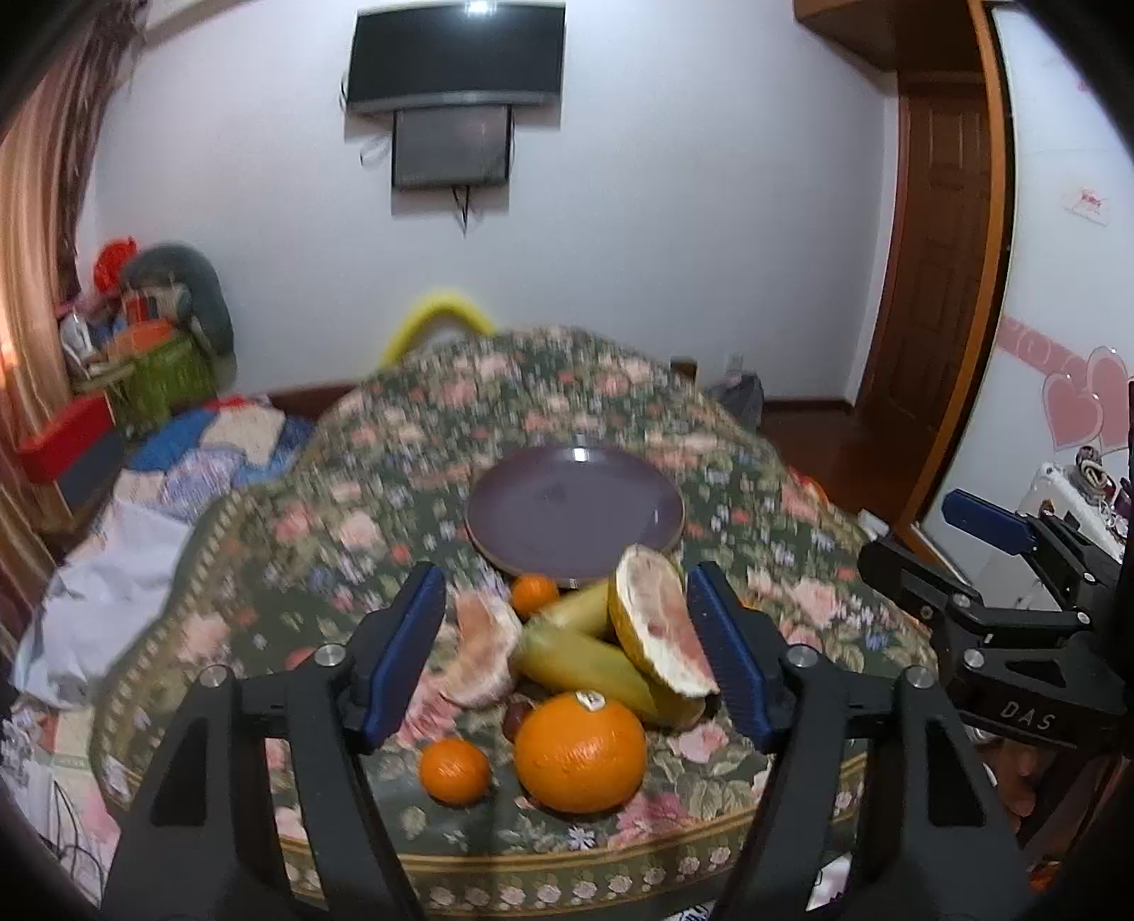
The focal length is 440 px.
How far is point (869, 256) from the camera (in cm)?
168.0
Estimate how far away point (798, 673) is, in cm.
6.5
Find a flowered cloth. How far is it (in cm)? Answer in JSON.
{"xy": [298, 511], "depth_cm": 35.9}
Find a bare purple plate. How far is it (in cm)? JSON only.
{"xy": [574, 511], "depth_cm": 39.8}
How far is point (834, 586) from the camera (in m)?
0.327
